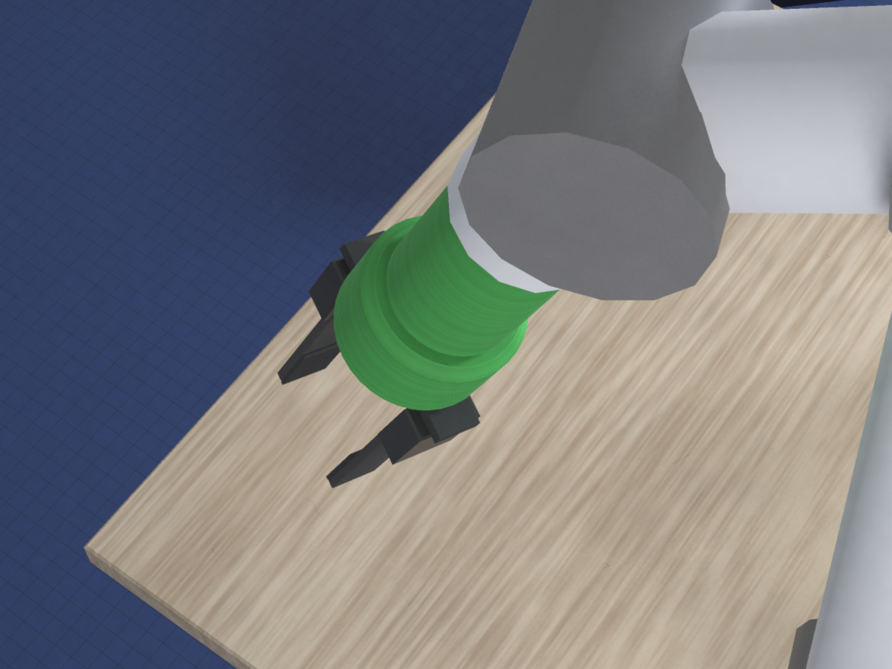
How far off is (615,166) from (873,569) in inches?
10.93

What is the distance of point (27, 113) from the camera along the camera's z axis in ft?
7.965

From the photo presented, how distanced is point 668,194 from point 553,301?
0.760 metres

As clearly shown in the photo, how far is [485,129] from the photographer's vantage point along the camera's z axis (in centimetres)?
45.1

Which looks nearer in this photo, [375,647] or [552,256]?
[552,256]

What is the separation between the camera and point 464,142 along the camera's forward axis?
1273mm

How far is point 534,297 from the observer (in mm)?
540

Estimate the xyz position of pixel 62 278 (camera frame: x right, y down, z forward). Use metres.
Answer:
(-0.551, -0.081, 2.269)

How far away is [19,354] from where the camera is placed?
2202 mm

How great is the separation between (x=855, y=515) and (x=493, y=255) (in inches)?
8.16

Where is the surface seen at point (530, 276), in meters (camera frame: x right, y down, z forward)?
(0.028, -0.019, 0.517)

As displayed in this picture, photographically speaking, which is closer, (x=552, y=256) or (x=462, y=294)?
(x=552, y=256)

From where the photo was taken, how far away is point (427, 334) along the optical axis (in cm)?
57.8

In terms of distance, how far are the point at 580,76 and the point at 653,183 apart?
0.119 feet

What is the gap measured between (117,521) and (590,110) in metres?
0.745

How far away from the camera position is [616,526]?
109.6 centimetres

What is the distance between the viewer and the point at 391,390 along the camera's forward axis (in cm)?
60.9

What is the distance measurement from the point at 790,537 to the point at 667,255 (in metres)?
0.678

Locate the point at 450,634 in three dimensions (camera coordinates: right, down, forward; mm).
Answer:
(3, 200, 1055)

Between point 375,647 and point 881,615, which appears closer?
point 881,615

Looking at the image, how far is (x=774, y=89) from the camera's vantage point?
43.2 centimetres

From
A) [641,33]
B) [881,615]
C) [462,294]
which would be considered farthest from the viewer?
[881,615]

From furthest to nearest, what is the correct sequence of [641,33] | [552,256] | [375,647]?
1. [375,647]
2. [552,256]
3. [641,33]
